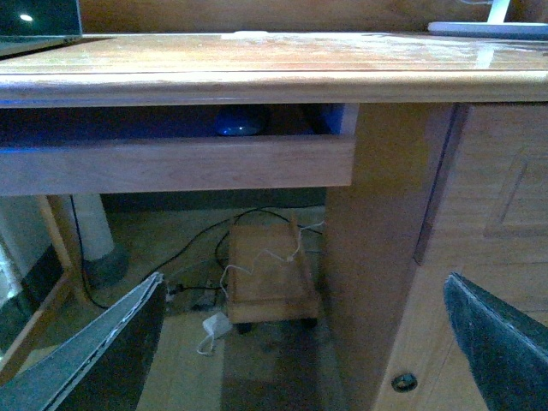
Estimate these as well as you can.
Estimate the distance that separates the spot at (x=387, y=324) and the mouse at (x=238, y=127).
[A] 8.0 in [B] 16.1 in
[B]

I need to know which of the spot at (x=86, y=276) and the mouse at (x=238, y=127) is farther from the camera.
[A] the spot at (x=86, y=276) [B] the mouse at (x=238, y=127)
[A]

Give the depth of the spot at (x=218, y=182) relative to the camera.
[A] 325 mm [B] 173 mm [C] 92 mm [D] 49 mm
[A]

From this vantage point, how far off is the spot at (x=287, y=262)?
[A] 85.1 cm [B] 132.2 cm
[B]

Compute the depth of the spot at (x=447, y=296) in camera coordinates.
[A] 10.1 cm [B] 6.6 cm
[A]

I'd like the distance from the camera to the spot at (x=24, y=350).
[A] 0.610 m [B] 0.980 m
[B]

